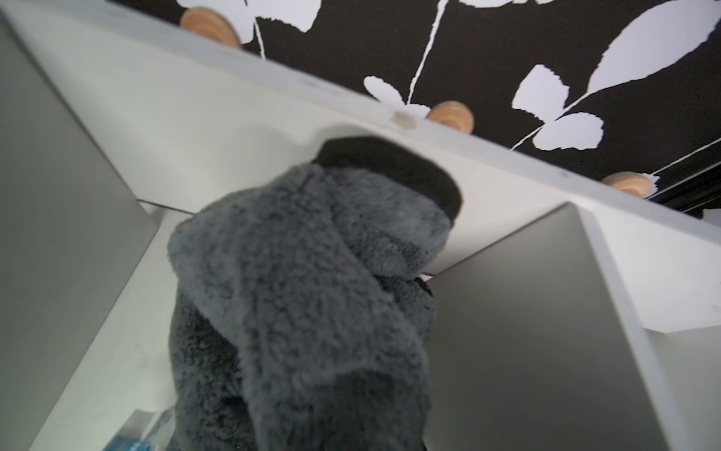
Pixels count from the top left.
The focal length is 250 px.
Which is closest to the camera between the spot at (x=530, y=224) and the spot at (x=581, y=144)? spot at (x=530, y=224)
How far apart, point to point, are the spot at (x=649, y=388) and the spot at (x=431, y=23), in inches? 11.9
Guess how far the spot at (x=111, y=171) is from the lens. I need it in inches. 4.5
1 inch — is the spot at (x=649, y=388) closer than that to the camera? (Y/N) N
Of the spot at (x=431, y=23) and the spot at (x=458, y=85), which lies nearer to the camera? spot at (x=431, y=23)
